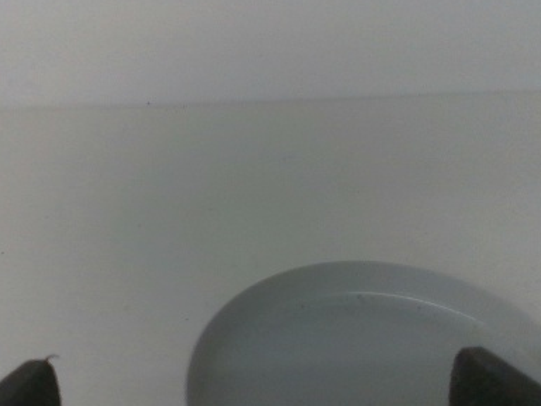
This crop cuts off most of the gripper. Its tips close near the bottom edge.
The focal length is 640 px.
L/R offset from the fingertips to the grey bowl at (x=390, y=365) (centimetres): 7.4 right
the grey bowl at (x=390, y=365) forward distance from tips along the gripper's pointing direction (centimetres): 17.5
